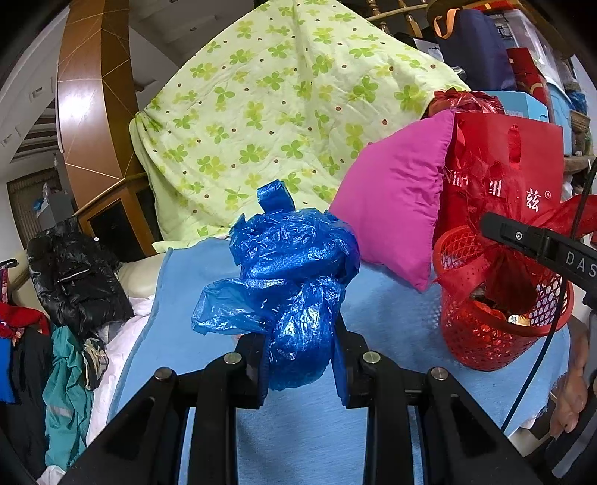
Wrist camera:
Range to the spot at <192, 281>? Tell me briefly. The z-distance from the camera to the spot at <192, 281> is 64.9 cm.
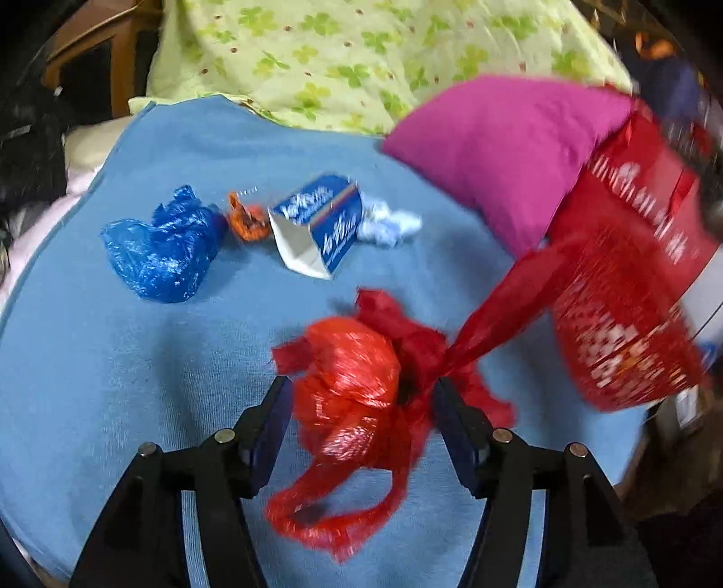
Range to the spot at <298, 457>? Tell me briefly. The z-distance from the camera to the spot at <298, 457> is 14.4 cm.
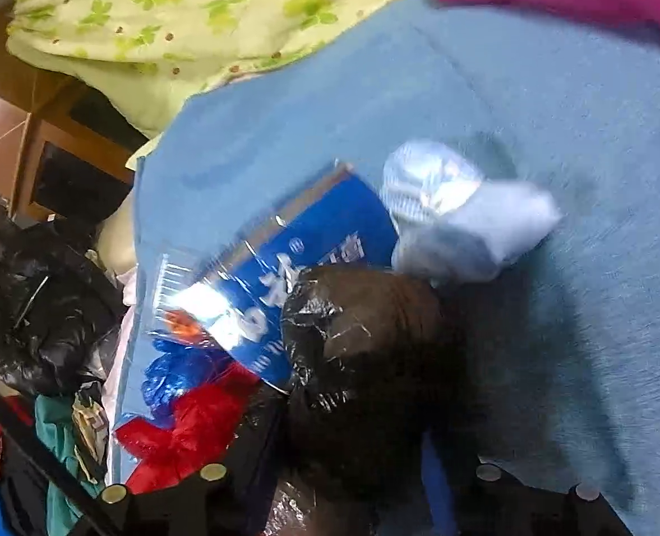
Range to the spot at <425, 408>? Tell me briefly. The z-distance from the camera to the spot at <425, 408> is 9.6 cm.
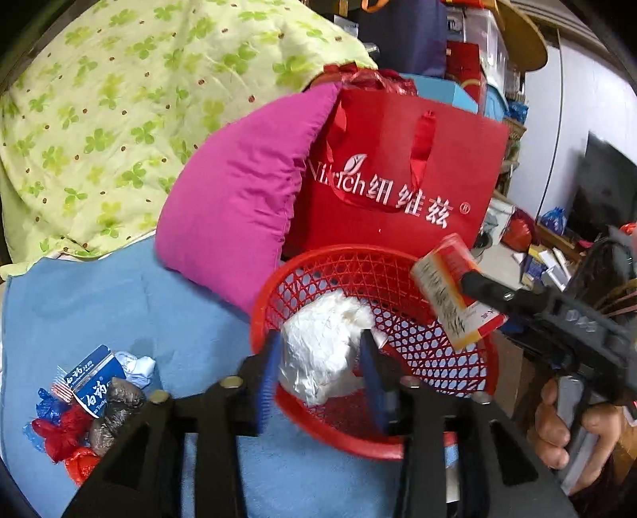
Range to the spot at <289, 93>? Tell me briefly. The z-distance from the camera to the spot at <289, 93> is 47.0 cm.
